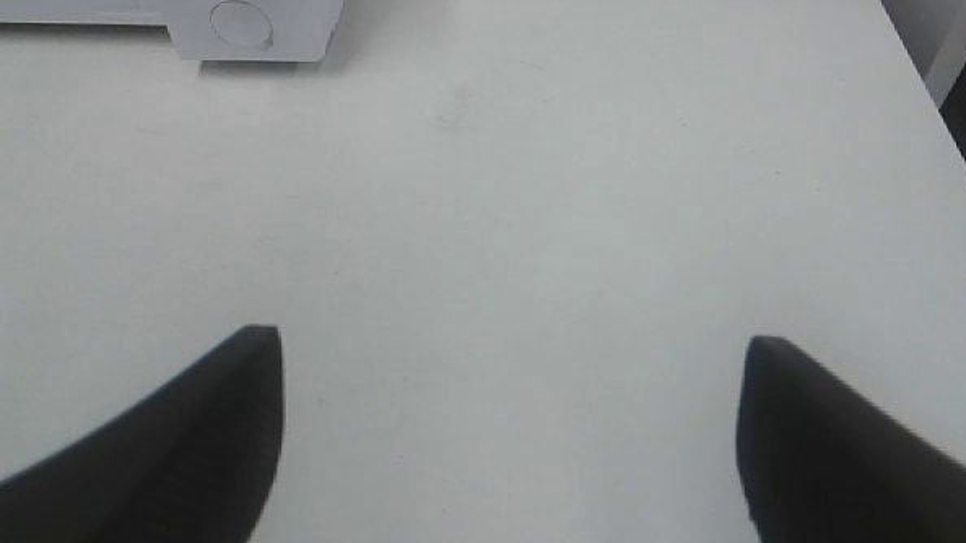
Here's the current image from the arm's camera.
The Euclidean distance from the gripper fingertips to the round button seen at (x=241, y=23) is 17.0 inches.
